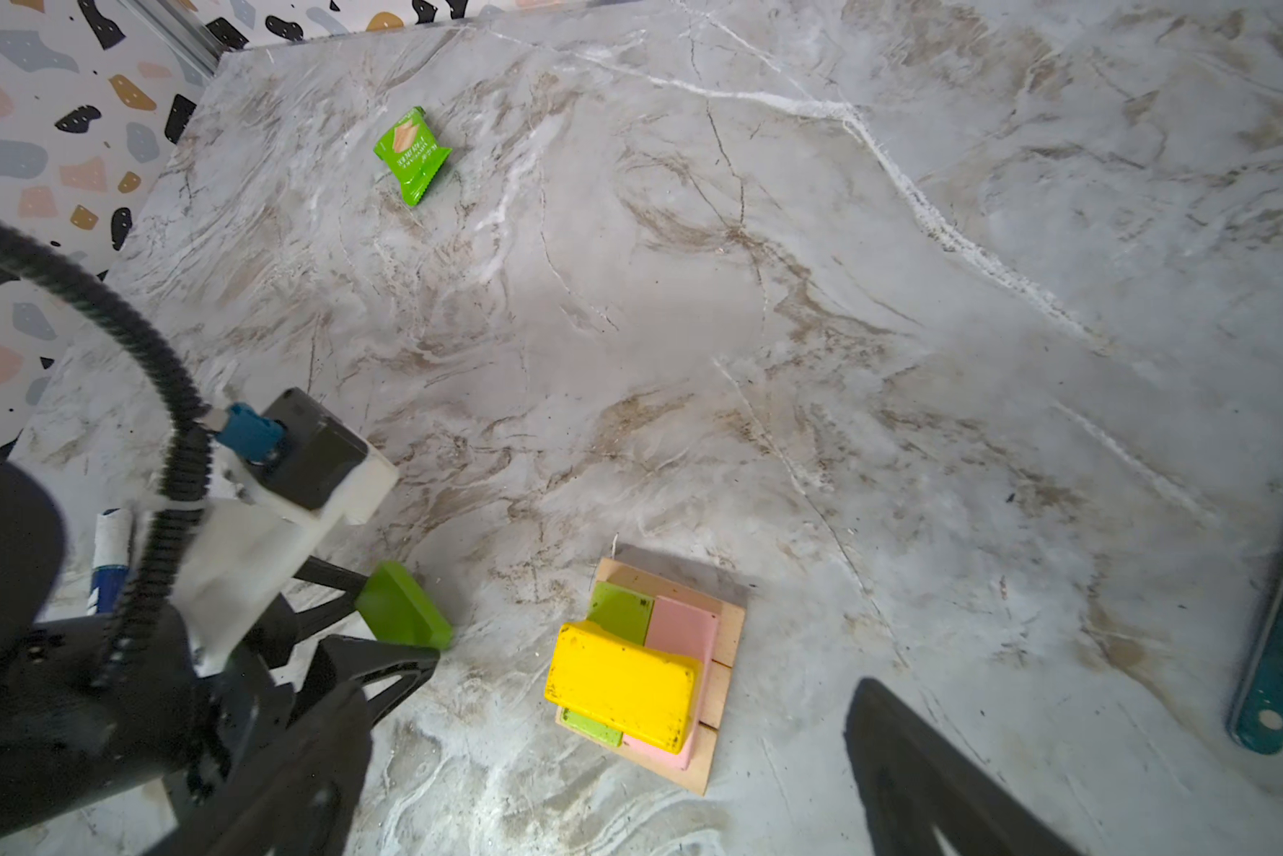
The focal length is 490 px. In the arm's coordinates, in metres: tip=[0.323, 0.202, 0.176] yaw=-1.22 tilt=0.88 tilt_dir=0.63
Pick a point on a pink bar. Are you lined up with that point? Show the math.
Pink bar: at (680, 626)
Where the gripper would land if it went straight down: (690, 667)
Gap right in the image ≈ -0.008 m
Gap up in the image ≈ 0.014 m
Image right, in the arm's axes = (cos(yaw), sin(yaw)) = (cos(-1.22), sin(-1.22)) = (0.344, -0.939)
Image up, in the arm's axes = (-sin(yaw), cos(yaw)) = (0.939, 0.344)
Move = gap right × image right + gap up × image up = -0.008 × (0.344, -0.939) + 0.014 × (0.939, 0.344) = (0.010, 0.012) m
Goal = tip + move = (0.323, 0.202) + (0.010, 0.012) = (0.333, 0.214) m
Distance to move = √(0.010² + 0.012²) = 0.016 m
Lined up (within 0.02 m)? 0.016 < 0.02, so yes
